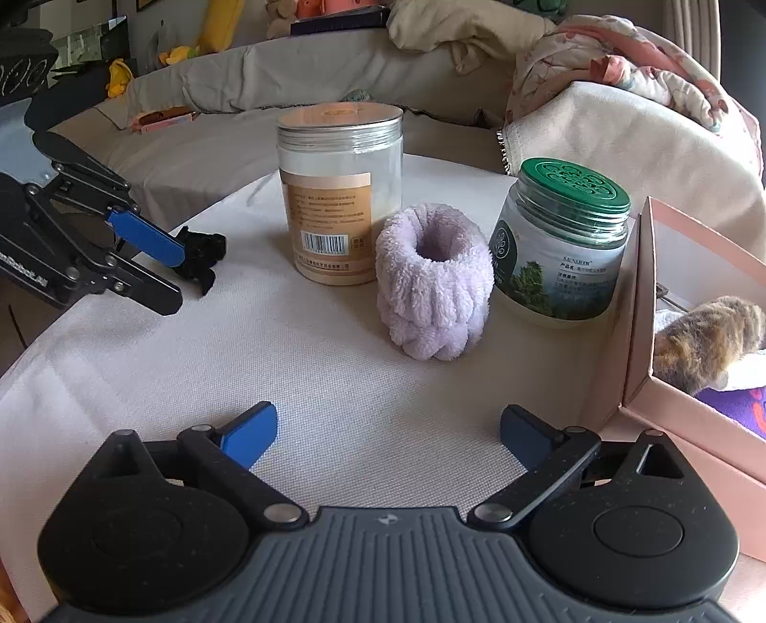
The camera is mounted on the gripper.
Distance from the white cloth at x=376, y=424 to the fluffy lilac sock at x=443, y=318 (centimetres)?
Answer: 5.5 centimeters
How wide is the fluffy lilac sock where the fingers would close on it (centimetres)?
Answer: 5.3 centimeters
From the camera, how far is the fluffy lilac sock (centimetres)?
Answer: 15.3 centimeters
The white cloth at x=376, y=424 and the pink box at x=674, y=254: which one is nearer to the camera?
Answer: the white cloth
how far is the green-lidded jar at x=557, y=245 from the pink box at x=674, y=254 in real life
[centimetres]
Answer: 14.5 centimeters
What's the depth of the tall jar at x=339, y=152 in this frame (centimetres)?
Answer: 16.4 centimeters
